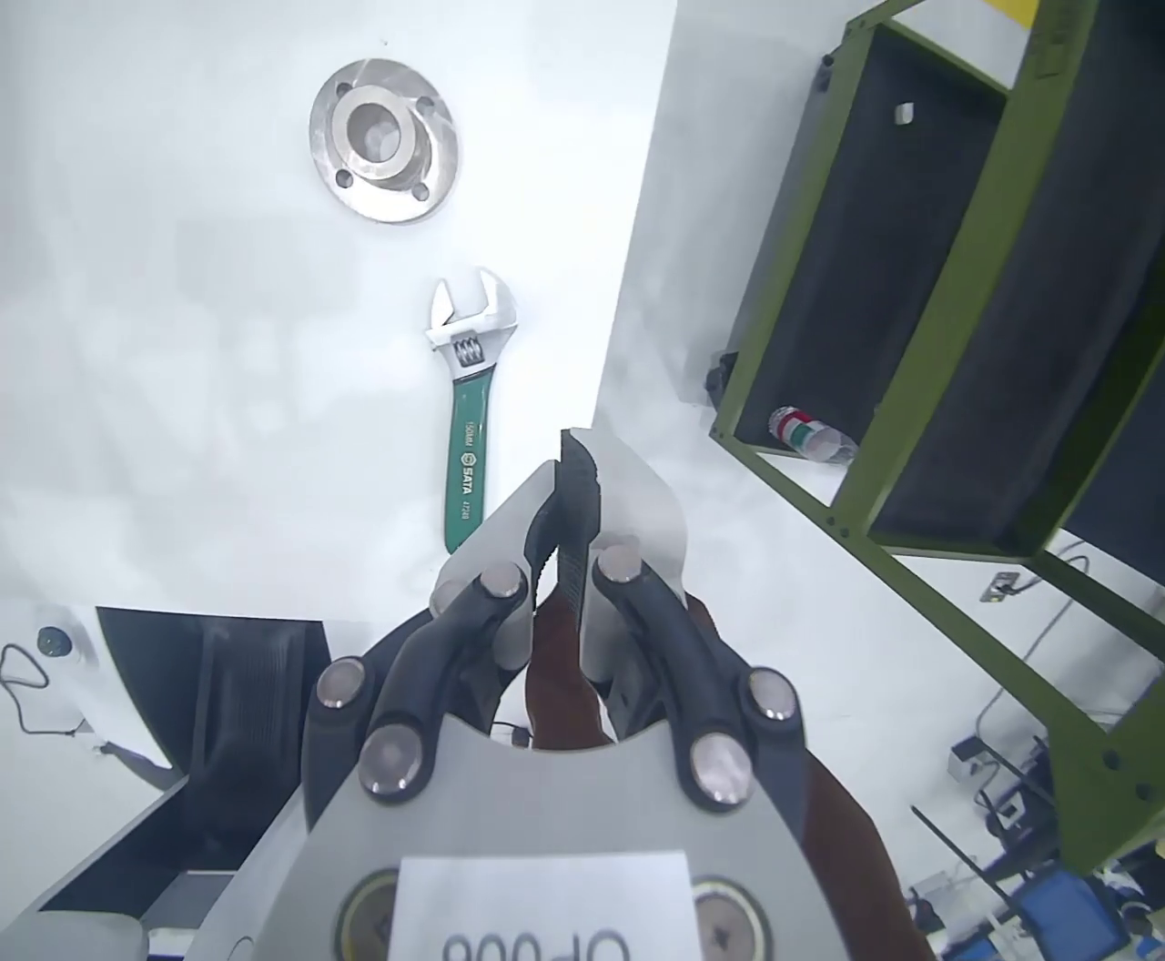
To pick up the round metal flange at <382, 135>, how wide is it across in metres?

0.059 m

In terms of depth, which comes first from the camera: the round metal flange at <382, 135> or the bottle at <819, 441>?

the round metal flange

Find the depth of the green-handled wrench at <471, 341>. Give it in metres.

0.204 m

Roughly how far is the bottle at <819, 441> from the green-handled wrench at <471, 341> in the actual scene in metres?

0.694 m

